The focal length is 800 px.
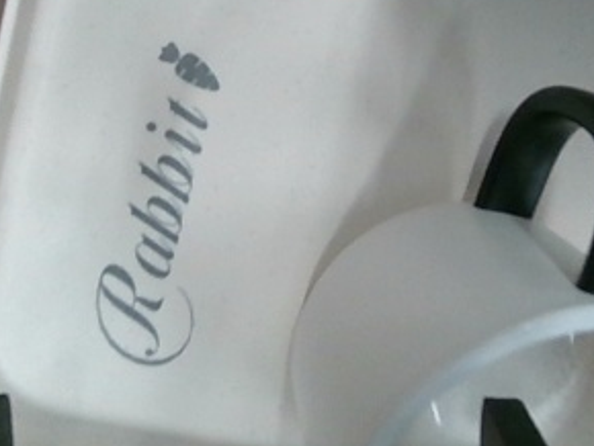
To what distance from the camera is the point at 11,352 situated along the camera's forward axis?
21.1 centimetres

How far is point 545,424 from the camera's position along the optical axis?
0.776 ft

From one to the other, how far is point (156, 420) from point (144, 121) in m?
0.08

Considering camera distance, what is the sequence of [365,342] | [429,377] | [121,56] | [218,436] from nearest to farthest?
[429,377] → [365,342] → [121,56] → [218,436]

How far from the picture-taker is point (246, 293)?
215 millimetres

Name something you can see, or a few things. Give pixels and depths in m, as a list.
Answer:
- cup (453, 297): 0.154 m

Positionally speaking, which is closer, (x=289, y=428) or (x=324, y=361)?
(x=324, y=361)

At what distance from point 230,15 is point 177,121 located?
0.03 metres

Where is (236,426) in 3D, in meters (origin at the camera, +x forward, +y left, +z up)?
(0.226, 0.017, -0.056)

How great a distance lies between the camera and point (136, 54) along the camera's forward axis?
193 millimetres

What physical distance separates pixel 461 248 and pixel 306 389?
0.05 m

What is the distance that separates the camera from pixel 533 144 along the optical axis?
18.4 cm

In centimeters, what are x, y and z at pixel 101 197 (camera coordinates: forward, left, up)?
(20.2, 5.0, 0.7)

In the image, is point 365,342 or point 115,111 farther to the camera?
point 115,111

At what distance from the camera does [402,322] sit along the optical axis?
0.16 metres

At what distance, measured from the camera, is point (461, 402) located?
23.1 centimetres

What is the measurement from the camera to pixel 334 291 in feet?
0.66

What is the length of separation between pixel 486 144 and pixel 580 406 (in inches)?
3.28
